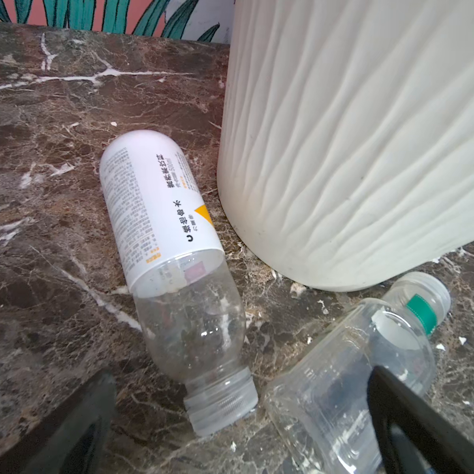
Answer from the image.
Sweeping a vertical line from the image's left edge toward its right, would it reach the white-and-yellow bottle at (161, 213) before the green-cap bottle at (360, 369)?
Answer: Yes.
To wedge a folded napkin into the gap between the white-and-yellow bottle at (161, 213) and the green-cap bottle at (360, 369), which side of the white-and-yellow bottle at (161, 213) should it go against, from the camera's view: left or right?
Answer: Right.
